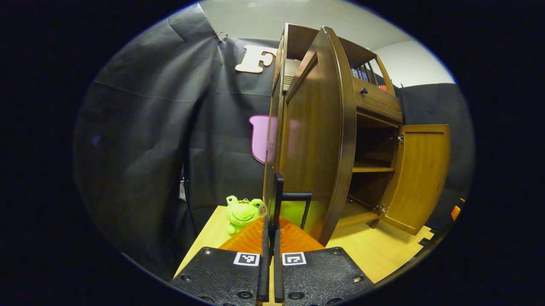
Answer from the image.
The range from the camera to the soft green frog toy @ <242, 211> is 42.6 cm.
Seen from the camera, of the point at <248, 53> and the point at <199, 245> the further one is the point at <248, 53>.
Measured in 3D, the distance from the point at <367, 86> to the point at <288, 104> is 33.1 cm.
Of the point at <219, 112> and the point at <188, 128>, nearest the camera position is the point at <188, 128>.
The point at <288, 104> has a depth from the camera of 34.7 cm.
